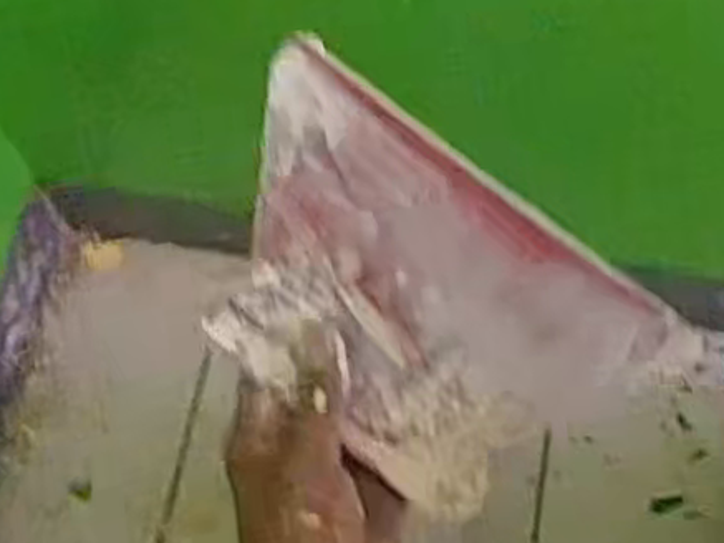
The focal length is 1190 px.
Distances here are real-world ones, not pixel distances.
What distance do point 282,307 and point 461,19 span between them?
2.416ft

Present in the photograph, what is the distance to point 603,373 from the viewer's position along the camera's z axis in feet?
1.70

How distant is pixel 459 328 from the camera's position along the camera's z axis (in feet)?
1.71

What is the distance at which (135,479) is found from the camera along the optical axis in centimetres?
110.0

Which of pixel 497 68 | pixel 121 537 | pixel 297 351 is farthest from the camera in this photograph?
pixel 497 68

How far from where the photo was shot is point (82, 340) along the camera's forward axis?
1.08 metres

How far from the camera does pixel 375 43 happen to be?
47.57 inches

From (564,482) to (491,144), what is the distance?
386 mm

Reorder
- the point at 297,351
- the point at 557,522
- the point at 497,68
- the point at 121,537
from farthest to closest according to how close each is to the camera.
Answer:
the point at 497,68, the point at 121,537, the point at 557,522, the point at 297,351

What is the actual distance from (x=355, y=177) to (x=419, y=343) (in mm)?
79

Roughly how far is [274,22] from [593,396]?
30.41 inches

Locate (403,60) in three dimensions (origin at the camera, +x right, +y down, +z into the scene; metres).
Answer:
(0.042, -0.216, 1.208)

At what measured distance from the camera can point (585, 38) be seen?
1158 mm

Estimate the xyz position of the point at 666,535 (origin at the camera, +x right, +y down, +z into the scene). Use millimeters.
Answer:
(248, 214, 973)

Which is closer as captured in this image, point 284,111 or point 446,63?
point 284,111

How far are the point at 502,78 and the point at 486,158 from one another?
8.4 cm

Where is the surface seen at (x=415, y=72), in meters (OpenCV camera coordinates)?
(0.054, -0.205, 1.212)

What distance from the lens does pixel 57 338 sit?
1.06m

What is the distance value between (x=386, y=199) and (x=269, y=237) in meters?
0.06

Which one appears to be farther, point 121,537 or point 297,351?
point 121,537

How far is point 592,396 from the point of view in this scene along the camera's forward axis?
517mm

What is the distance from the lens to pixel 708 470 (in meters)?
0.98

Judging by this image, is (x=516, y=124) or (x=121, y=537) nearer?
(x=121, y=537)
